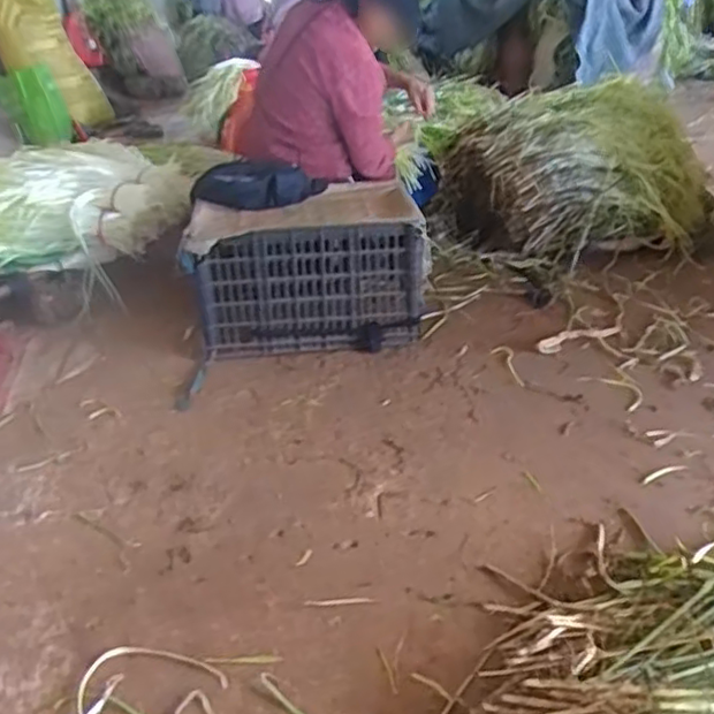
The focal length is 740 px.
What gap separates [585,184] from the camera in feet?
6.73

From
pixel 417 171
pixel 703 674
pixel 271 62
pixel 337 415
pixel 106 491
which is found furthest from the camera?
pixel 417 171

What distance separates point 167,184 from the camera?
206.1cm

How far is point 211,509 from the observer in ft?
4.03

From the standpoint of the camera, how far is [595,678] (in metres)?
0.82

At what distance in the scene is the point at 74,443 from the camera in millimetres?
1426

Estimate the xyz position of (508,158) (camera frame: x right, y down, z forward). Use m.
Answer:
(0.426, -0.559, 2.068)

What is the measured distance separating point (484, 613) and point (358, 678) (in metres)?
0.19

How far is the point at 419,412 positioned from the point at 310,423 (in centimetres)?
22.2

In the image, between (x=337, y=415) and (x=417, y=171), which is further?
(x=417, y=171)

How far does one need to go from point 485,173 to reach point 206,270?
88.2 centimetres

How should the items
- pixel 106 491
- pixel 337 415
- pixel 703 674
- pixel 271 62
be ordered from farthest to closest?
1. pixel 271 62
2. pixel 337 415
3. pixel 106 491
4. pixel 703 674

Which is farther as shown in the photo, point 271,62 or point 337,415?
point 271,62

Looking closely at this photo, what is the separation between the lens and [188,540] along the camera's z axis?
116.1cm

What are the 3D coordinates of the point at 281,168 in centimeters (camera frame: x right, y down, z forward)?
(-18.6, -46.5, 181.6)

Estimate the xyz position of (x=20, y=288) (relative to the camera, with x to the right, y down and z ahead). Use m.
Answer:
(-0.807, -0.164, 1.763)

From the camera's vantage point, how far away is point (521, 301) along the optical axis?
191.7cm

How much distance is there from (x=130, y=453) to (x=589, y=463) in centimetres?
83.4

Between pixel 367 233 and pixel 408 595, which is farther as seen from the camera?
pixel 367 233

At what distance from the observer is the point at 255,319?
1.67m

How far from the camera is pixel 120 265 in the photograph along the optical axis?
1.91 meters

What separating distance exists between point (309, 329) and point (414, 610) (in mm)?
792

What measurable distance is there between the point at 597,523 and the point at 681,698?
39.6 centimetres
